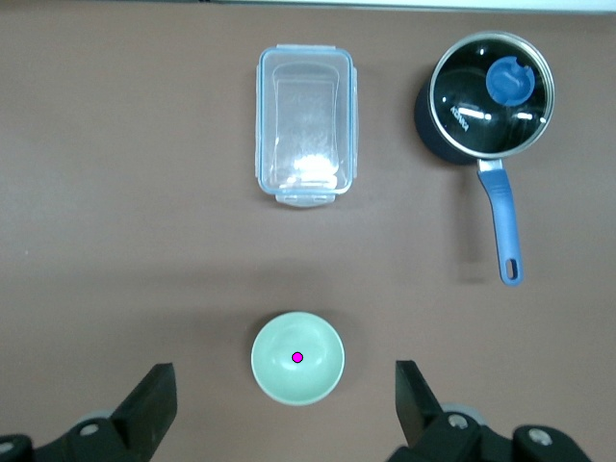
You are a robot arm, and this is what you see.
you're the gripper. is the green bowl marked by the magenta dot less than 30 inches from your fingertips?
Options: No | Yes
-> Yes
